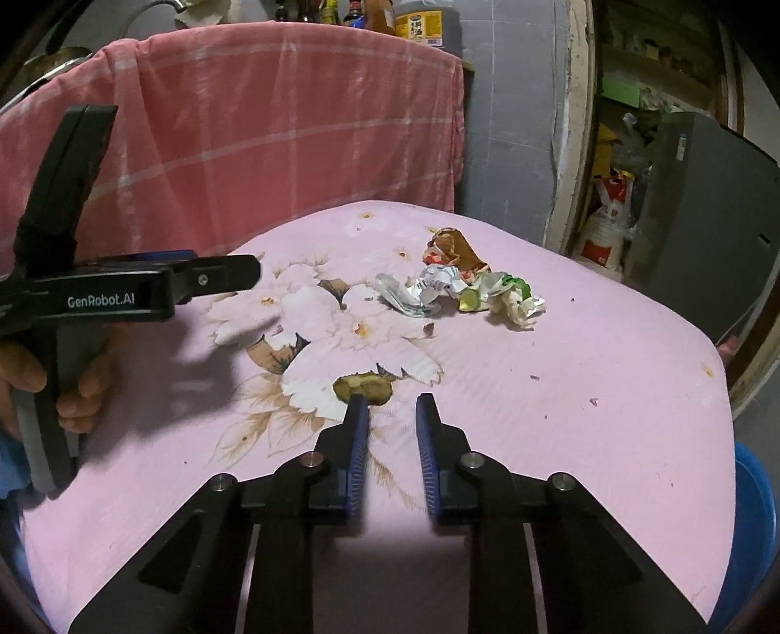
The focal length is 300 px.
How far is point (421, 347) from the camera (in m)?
0.16
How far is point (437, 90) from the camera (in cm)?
39.4
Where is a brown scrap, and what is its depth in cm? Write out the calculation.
Position in the image: (378, 388)
Edges: (333, 388), (392, 388)
Span in pixels = 392 - 333 = 59 px
Actual span ≈ 2.6 cm
Distance = focal length * actual span / span in pixels = 300 * 2.6 / 59 = 13.2 cm
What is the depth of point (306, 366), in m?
0.14
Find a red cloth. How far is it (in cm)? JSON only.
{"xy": [244, 128], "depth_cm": 22.4}
